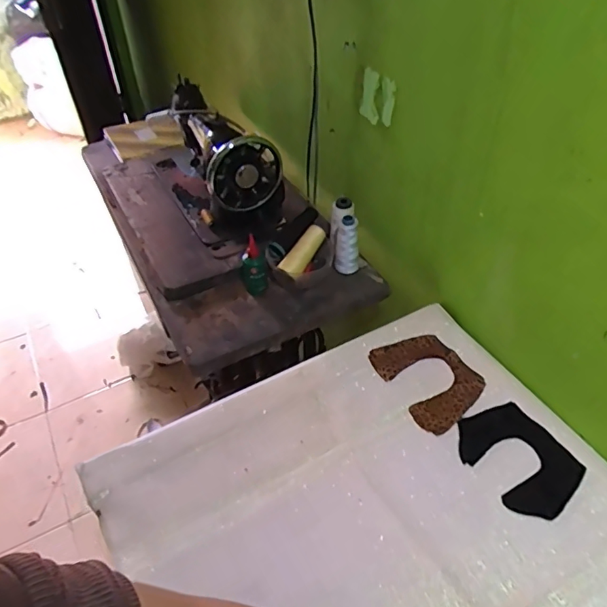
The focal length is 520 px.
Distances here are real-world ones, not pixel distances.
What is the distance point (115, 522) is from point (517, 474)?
0.514 meters

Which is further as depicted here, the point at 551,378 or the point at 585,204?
the point at 551,378

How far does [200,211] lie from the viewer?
1.065m

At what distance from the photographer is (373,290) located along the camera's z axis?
0.938 meters

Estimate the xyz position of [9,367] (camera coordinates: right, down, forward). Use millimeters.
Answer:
(-982, 215, 1730)

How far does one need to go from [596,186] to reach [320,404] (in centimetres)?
44.4

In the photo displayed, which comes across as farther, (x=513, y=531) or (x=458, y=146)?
(x=458, y=146)

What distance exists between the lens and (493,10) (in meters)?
0.604

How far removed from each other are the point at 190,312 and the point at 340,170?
0.405 metres

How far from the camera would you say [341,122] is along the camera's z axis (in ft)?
3.208

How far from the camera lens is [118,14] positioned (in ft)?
6.158

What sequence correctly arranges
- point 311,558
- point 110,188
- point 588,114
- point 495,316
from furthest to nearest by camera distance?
point 110,188
point 495,316
point 311,558
point 588,114

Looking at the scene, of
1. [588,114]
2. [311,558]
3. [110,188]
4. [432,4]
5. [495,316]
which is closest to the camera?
[588,114]

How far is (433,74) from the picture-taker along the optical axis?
2.446 ft

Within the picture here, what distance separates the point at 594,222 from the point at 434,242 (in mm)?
315

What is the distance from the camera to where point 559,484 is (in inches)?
25.91

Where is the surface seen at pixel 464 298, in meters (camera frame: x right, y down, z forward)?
(0.260, -0.008, 0.836)

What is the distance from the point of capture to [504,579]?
58.3cm

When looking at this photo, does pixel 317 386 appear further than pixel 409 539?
Yes

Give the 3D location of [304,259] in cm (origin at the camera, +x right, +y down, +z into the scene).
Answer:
(0.2, -7.9, 92.2)

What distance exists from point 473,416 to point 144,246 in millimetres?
674

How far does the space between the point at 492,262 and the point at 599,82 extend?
28.0 cm

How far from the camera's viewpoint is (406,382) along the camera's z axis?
30.60 inches
